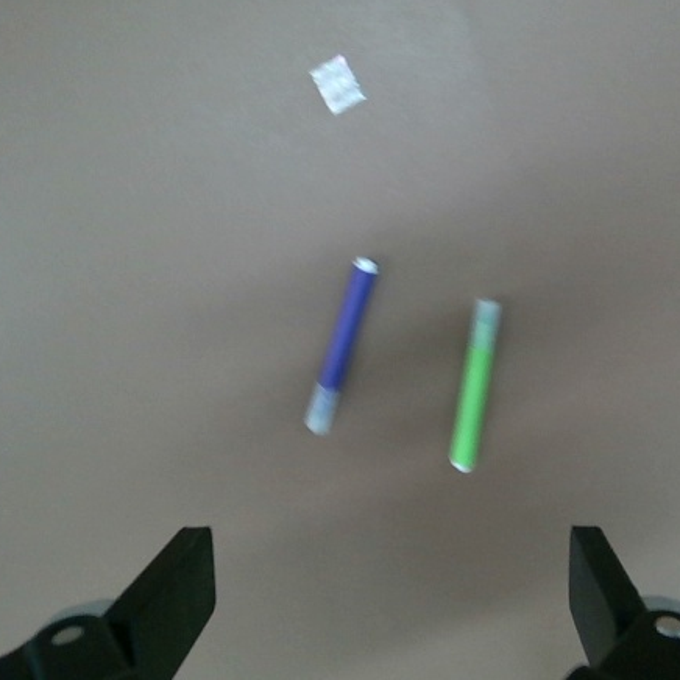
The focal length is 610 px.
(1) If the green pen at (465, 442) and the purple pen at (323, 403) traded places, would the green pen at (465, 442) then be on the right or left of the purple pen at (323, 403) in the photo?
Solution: left
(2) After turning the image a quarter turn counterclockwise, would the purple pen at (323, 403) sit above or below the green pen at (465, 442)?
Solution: below
